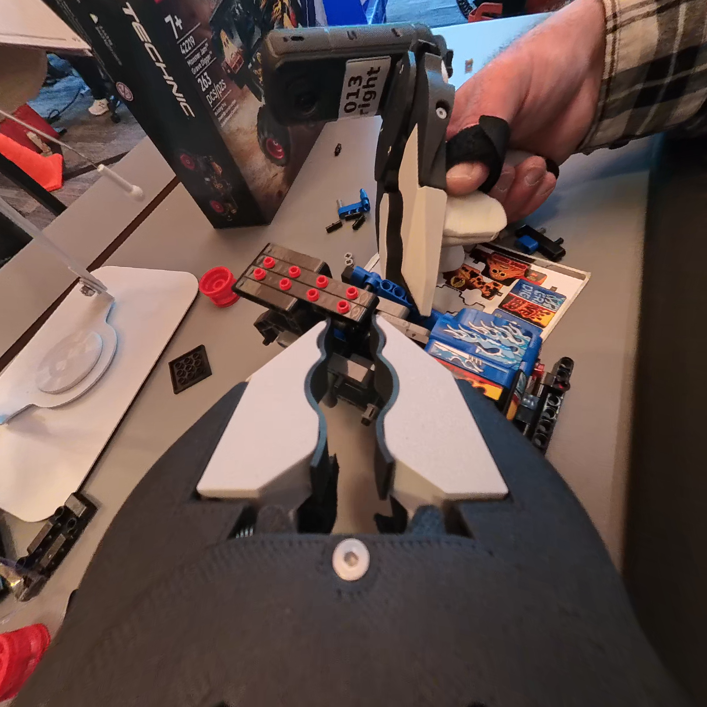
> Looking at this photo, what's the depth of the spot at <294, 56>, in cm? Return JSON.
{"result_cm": 16.4}
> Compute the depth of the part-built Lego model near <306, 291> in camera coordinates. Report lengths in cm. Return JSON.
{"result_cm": 13.7}
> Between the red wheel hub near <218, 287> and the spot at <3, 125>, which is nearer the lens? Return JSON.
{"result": "red wheel hub near <218, 287>"}
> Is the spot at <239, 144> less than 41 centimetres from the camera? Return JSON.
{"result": true}
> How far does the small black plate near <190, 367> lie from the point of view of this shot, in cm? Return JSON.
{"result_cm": 24.3}
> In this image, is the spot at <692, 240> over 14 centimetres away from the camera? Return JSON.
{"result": true}
